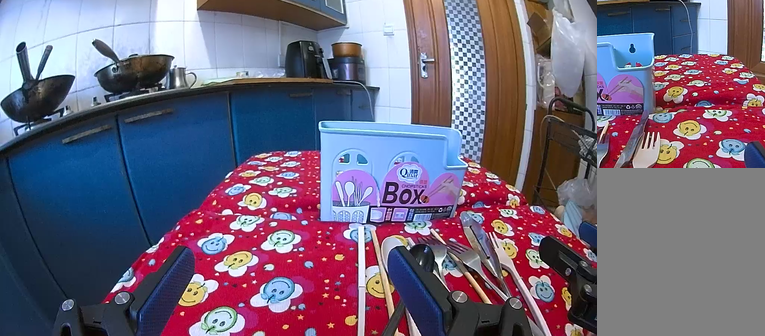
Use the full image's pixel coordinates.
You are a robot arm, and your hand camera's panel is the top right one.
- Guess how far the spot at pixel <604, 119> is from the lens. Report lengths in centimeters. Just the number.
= 25.4
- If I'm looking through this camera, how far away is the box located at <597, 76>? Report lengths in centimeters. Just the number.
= 24.5
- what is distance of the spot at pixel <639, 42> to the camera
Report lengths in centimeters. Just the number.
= 28.9
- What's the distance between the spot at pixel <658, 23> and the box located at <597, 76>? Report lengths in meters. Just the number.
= 1.088
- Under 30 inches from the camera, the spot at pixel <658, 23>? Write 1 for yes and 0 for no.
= 0
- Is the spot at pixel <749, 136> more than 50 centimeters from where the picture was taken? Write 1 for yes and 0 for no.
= 0
